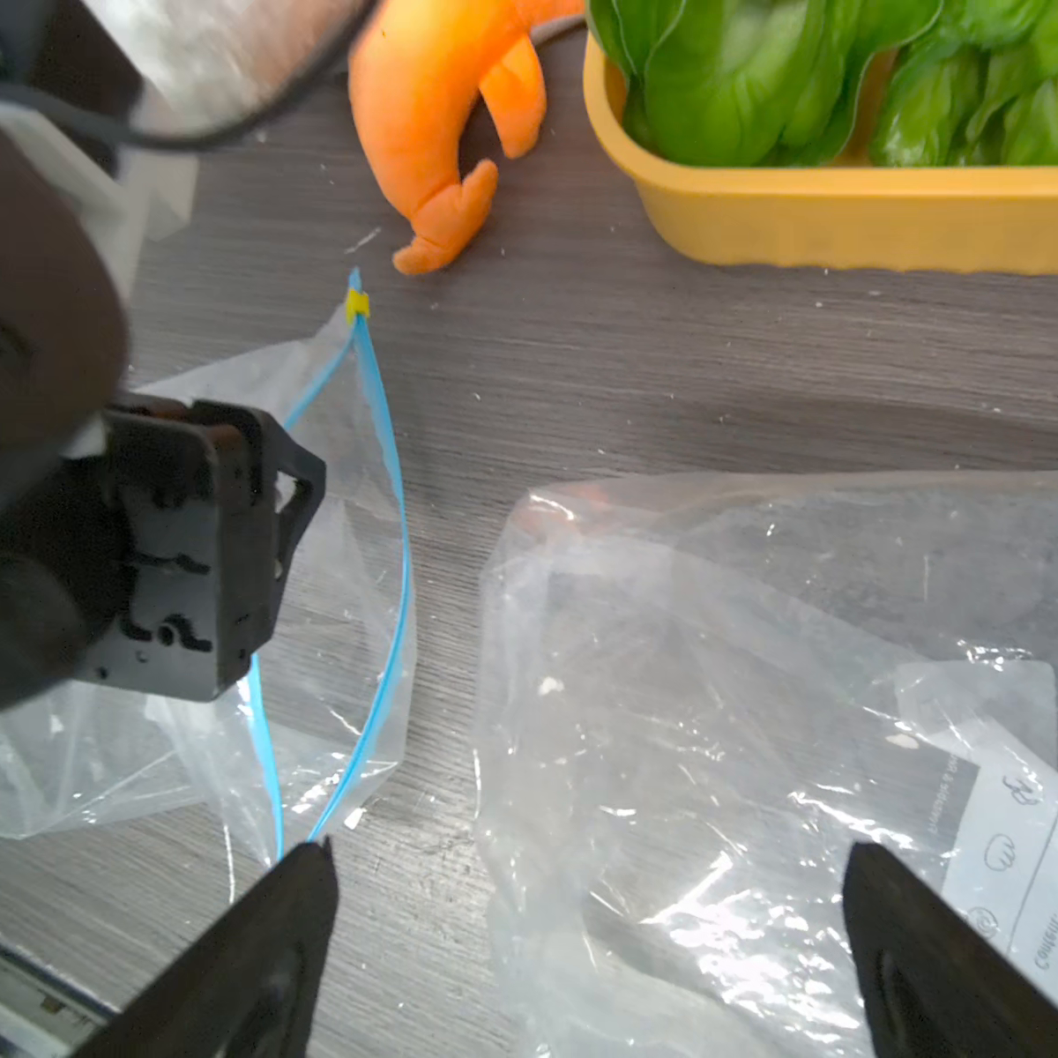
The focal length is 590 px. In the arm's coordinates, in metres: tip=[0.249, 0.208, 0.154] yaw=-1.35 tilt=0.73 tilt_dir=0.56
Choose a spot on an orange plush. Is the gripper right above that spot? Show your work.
Orange plush: at (439, 53)
Going straight down, the gripper lands at: (714, 754)
Gap right in the image ~ -0.098 m
Gap up in the image ~ 0.269 m
Image right, in the arm's axes = (cos(yaw), sin(yaw)) = (cos(-1.35), sin(-1.35)) = (0.219, -0.976)
Image up, in the arm's axes = (-sin(yaw), cos(yaw)) = (0.976, 0.219)
Move = gap right * image right + gap up * image up = -0.098 * (0.219, -0.976) + 0.269 * (0.976, 0.219) = (0.241, 0.155) m
Target = tip + move = (0.249, 0.208) + (0.241, 0.155) = (0.490, 0.363) m
Distance to move = sqrt(0.241**2 + 0.155**2) = 0.287 m
Lined up (within 0.02 m)? 0.287 >= 0.02, so no
